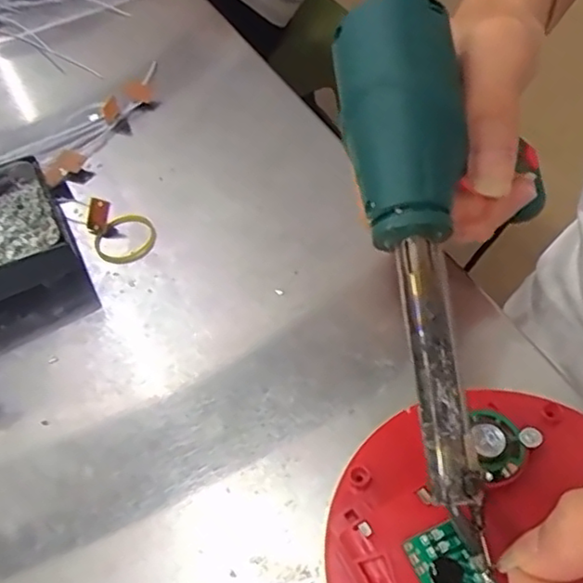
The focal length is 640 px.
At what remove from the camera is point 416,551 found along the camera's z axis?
0.205 m

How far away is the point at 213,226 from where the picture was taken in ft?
1.092

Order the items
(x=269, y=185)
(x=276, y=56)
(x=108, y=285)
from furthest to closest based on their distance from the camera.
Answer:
(x=276, y=56), (x=269, y=185), (x=108, y=285)

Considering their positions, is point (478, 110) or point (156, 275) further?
point (156, 275)

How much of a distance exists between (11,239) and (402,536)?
0.745ft

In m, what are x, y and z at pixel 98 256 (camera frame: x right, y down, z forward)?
(-0.098, -0.018, 0.327)

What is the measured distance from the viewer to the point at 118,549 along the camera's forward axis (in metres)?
0.459

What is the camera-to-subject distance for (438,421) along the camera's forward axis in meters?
0.194

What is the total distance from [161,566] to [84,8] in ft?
1.358

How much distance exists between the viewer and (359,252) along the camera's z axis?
0.369 m

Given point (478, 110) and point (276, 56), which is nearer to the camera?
point (478, 110)

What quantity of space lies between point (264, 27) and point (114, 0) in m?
0.413

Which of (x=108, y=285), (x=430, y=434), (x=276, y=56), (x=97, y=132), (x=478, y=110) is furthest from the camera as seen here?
(x=276, y=56)

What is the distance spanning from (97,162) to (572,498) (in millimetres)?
299

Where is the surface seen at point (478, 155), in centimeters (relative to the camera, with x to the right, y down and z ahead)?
(6.8, -5.0, 23.2)

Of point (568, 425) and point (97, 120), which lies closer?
point (568, 425)

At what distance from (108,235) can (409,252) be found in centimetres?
18.6

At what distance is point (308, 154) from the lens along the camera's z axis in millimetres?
358

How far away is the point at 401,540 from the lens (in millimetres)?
208

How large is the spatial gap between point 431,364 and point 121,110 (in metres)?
0.280

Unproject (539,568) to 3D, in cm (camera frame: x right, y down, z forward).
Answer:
(7.2, 8.0, 18.3)

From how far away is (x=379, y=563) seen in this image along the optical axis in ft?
0.671

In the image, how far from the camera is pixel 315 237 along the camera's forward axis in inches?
14.04
